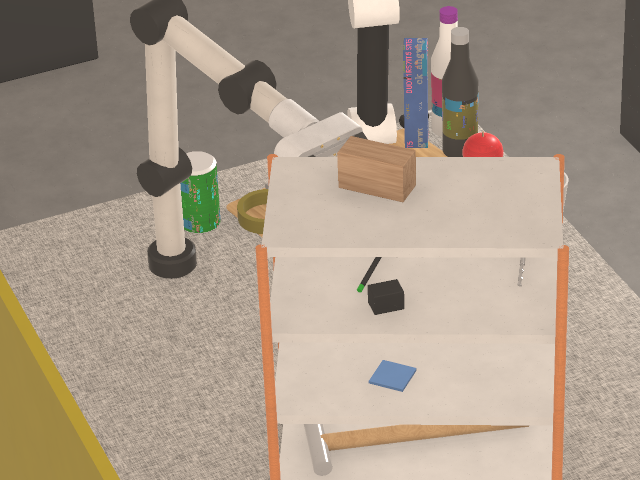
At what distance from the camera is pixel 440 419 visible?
3.286 metres

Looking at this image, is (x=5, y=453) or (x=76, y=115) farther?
(x=76, y=115)

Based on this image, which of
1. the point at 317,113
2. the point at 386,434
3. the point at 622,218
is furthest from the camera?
the point at 317,113

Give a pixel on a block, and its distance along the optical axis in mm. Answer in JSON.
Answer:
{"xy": [386, 297], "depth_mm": 3228}

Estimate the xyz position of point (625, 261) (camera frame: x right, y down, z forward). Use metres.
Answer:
(0.626, 0.044, 4.973)

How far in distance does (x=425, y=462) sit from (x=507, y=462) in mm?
115

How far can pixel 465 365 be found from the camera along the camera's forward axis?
11.061 ft

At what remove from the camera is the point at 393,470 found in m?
3.410

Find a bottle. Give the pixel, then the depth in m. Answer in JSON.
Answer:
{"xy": [459, 96], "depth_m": 3.995}

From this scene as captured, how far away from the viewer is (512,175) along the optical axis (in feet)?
10.660

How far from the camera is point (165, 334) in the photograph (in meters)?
3.707

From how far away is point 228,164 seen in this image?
5.317m

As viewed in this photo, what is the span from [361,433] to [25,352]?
499mm

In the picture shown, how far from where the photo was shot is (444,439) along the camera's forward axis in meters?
3.460

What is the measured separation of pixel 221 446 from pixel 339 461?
0.180 metres

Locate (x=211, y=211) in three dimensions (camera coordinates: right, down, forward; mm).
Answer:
(-174, -46, 3898)

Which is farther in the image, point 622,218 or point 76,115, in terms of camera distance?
point 76,115

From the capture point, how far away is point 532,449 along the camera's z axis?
11.273ft

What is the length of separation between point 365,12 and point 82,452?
818mm
